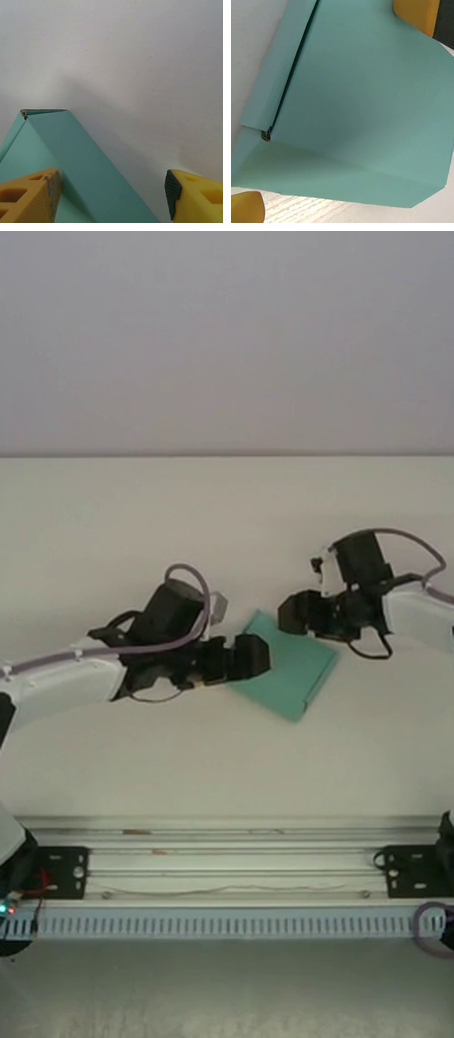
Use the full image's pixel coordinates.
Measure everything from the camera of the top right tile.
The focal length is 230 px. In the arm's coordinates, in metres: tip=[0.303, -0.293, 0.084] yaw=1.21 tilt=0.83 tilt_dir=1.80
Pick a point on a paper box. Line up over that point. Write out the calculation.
Paper box: pixel (363, 95)
Going straight down, the gripper lands at: (322, 178)
Error right in the image ≈ 0.022 m
Error up in the image ≈ 0.047 m
Image right, in the arm's axes = (cos(yaw), sin(yaw)) = (cos(1.21), sin(1.21)) = (0.353, 0.936)
Image up, in the arm's axes = (-sin(yaw), cos(yaw)) = (-0.936, 0.353)
Move = error right * image right + error up * image up = 0.022 * (0.353, 0.936) + 0.047 * (-0.936, 0.353) = (-0.036, 0.037) m
Target = tip + move = (0.303, -0.293) + (-0.036, 0.037) = (0.267, -0.256) m
Length of the move = sqrt((-0.036)^2 + 0.037^2) = 0.052 m
Lined up before the move (within 0.02 m)? 0.052 >= 0.02, so no
